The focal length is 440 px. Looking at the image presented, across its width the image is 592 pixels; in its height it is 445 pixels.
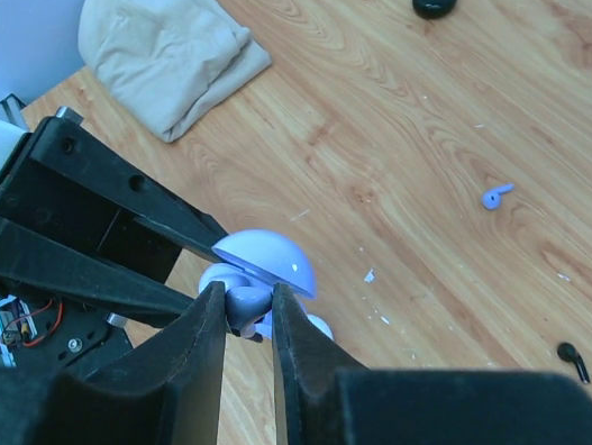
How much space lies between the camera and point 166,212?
195 mm

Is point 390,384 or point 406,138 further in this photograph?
point 406,138

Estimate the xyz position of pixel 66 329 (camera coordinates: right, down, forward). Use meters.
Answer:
(-0.235, 0.110, 0.429)

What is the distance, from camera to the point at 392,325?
0.386m

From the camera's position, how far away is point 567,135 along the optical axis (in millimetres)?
430

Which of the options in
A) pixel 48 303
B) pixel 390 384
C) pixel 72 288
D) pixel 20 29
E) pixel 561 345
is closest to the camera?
pixel 390 384

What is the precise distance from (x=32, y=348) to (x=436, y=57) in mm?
534

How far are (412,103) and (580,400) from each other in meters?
0.475

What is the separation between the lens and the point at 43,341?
43.0 centimetres

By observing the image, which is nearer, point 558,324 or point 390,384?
point 390,384

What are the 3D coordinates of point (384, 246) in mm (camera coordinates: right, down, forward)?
(83, 23, 417)

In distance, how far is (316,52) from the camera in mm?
532

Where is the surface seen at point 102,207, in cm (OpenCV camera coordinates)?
(-9.4, -0.7, 20.7)

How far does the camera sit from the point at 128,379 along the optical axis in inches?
2.71

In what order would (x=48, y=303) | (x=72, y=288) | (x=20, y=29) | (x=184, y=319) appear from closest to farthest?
(x=184, y=319)
(x=72, y=288)
(x=48, y=303)
(x=20, y=29)

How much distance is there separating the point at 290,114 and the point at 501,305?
291mm

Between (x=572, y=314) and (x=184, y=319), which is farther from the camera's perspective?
(x=572, y=314)

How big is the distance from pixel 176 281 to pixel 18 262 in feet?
0.900

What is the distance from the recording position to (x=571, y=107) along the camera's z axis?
442mm

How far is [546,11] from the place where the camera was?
0.495 meters

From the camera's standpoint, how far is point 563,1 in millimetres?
496

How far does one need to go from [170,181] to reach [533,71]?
40.2 cm
